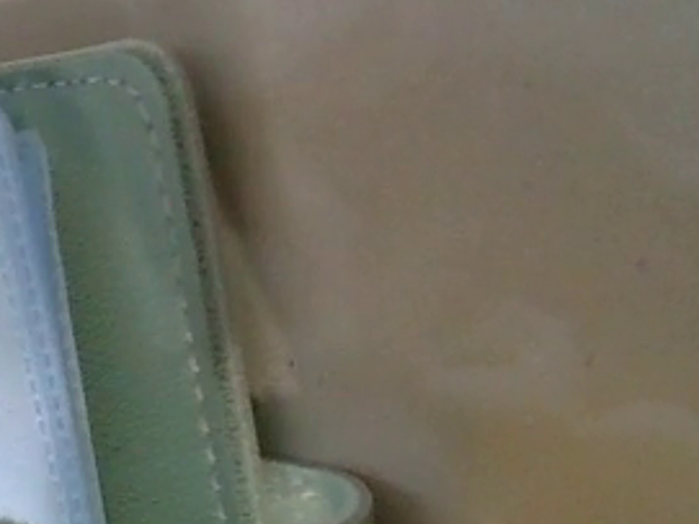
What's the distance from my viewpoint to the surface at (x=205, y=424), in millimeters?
Close to 87 millimeters.

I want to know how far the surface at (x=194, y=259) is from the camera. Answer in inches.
That's 3.3 inches.

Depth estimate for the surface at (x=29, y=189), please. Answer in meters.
Roughly 0.085 meters.

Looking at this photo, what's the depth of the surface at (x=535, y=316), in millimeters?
About 77 millimeters.

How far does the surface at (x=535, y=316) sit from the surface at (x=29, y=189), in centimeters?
Close to 4.3 centimeters.

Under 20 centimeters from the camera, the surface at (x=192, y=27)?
Yep

